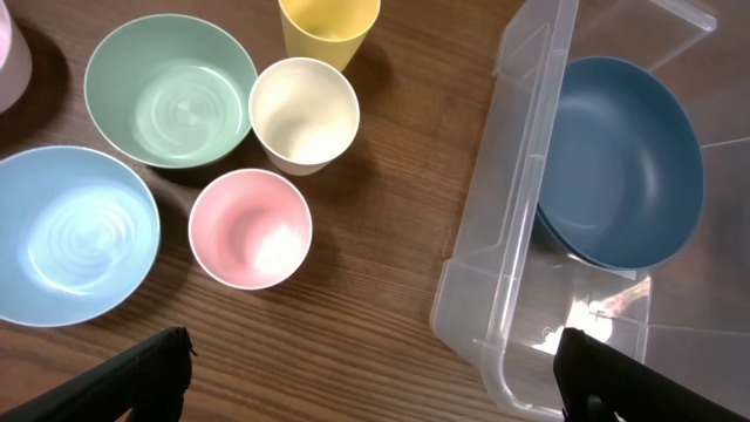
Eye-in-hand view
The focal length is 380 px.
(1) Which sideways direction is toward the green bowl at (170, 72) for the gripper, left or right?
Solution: left
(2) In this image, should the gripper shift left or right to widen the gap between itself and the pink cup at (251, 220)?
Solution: right
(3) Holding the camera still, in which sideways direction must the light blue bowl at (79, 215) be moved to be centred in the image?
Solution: right
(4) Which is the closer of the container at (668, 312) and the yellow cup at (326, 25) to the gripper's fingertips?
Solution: yellow cup
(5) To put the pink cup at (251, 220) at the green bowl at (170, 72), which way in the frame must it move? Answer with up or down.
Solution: up
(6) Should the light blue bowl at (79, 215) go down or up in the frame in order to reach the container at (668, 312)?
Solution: down
